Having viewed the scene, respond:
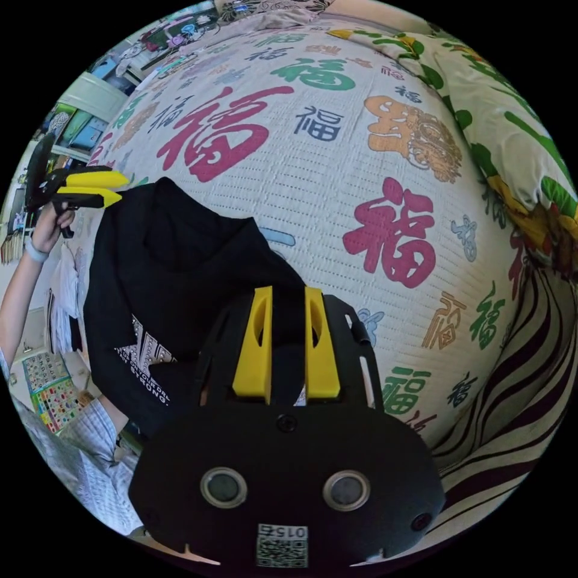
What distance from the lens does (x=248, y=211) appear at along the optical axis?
7.16 inches

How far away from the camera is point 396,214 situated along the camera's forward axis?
0.540 feet

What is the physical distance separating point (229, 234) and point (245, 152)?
0.114 m

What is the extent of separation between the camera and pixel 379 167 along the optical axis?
0.158 metres

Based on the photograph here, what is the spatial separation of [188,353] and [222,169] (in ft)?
0.854

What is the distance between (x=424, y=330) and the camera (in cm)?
18.0

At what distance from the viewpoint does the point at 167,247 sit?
19.8cm

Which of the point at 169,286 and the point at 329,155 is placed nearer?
the point at 329,155

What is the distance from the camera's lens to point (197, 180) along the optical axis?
0.182 m

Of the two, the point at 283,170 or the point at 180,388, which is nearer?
the point at 283,170

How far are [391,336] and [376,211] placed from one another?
0.503 ft

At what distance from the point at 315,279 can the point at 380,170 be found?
0.535ft

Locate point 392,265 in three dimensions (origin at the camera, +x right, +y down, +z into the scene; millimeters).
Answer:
(124, -33, 174)

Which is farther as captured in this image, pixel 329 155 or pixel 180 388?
pixel 180 388

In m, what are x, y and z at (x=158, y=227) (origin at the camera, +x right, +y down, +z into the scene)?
(-0.191, -0.097, 0.196)

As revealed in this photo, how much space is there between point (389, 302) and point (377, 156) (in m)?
0.188

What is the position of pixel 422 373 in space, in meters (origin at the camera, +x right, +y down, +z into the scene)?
(0.207, 0.122, 0.190)

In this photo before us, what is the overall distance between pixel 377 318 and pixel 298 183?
0.185m

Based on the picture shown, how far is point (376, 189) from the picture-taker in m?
0.163

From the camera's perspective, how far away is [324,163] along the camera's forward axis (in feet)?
0.541

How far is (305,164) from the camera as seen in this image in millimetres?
167
